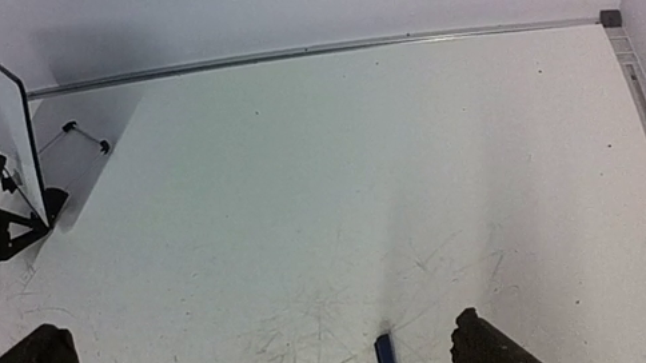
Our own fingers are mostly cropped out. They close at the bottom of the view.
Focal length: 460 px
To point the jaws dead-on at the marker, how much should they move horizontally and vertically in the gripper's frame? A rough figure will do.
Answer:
4 inches right, then 9 inches down
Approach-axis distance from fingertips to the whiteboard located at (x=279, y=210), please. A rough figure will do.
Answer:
13 inches
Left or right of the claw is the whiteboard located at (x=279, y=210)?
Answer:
right
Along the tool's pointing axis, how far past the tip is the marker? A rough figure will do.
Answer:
7 inches
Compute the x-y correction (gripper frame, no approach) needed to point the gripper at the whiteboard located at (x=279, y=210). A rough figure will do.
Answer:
1 inch right, then 8 inches down
